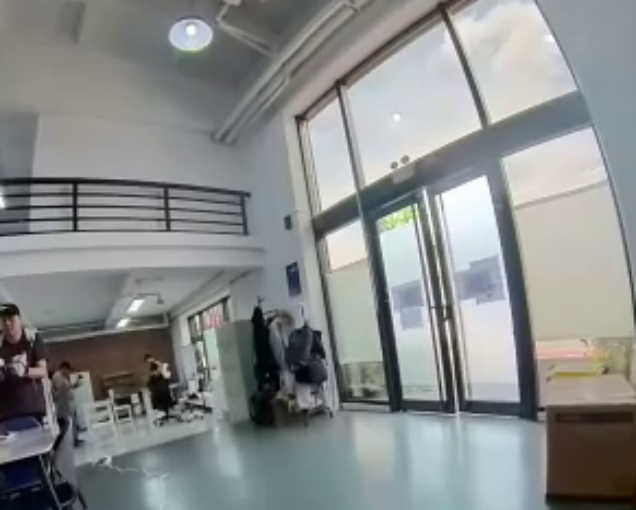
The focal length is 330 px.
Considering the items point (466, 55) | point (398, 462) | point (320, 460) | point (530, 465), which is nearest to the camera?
point (530, 465)

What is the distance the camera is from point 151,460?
2770 millimetres

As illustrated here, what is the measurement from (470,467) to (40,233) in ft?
16.206

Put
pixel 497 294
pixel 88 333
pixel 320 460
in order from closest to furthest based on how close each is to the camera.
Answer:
pixel 320 460 < pixel 497 294 < pixel 88 333

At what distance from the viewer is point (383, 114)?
12.785ft

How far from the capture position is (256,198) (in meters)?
5.156

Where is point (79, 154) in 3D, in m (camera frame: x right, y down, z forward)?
(-3.088, -1.479, 3.993)

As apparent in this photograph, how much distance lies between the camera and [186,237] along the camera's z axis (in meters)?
4.273

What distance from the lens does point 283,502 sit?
65.29 inches

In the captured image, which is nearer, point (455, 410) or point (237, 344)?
point (455, 410)

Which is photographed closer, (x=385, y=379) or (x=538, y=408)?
(x=538, y=408)

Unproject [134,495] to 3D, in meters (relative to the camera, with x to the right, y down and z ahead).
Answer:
(-1.480, 1.751, 1.921)

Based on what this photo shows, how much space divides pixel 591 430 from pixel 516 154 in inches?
94.24

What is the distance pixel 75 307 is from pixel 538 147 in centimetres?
676.0

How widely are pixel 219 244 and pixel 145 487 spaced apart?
124.18 inches

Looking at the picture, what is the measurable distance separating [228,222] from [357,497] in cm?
426.2

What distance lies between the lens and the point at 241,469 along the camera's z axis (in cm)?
230.3

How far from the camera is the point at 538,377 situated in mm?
2312

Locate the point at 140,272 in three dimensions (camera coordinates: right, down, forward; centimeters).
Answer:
(-236.8, 14.2, 422.7)

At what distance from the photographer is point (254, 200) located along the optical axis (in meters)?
5.210

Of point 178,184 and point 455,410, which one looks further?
point 178,184

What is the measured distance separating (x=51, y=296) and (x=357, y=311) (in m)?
4.421

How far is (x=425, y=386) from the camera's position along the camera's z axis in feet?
10.266
